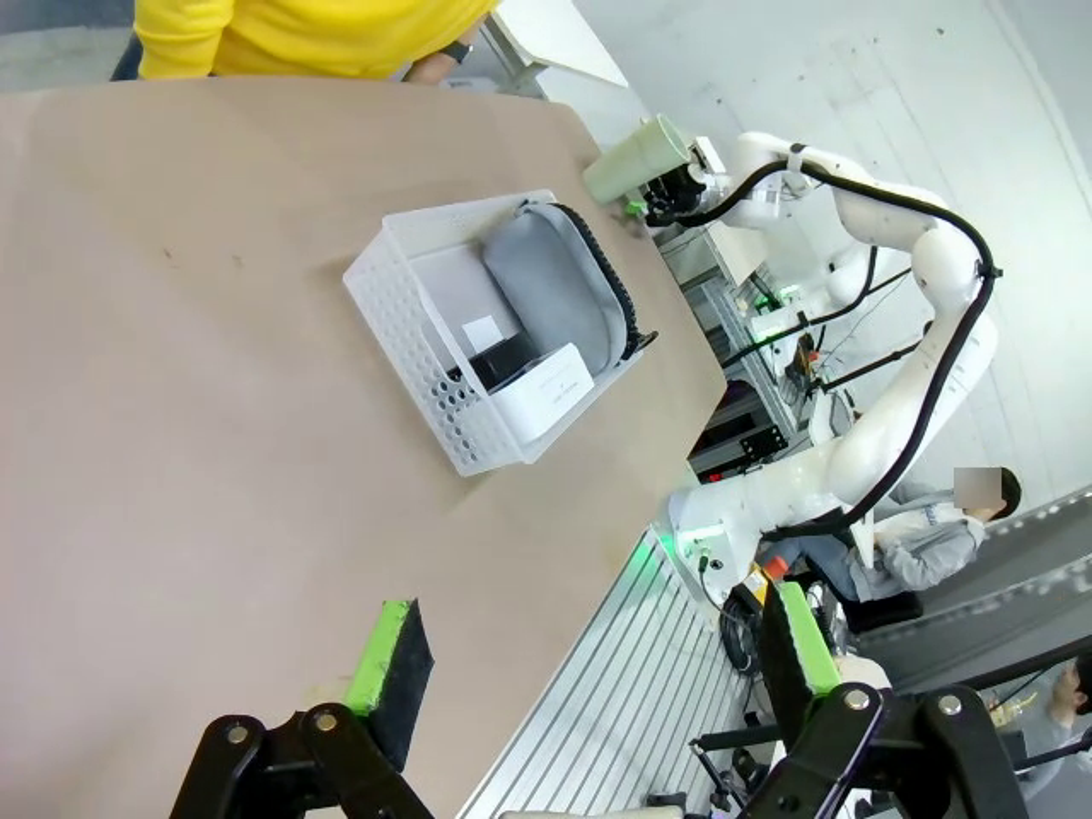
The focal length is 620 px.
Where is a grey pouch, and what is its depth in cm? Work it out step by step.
Location: (543, 256)
Endpoints: (515, 214), (612, 366)
Apparent span = sqrt((612 - 515)^2 + (366 - 214)^2) = 180 px
Actual span ≈ 18.2 cm
Distance = focal length * actual span / apparent span = 620 * 18.2 / 180 = 62.7 cm
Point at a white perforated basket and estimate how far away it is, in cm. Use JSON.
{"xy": [388, 290], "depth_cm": 45.3}
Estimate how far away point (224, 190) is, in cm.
40.5
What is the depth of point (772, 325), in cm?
184.4
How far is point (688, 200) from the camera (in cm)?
100.6
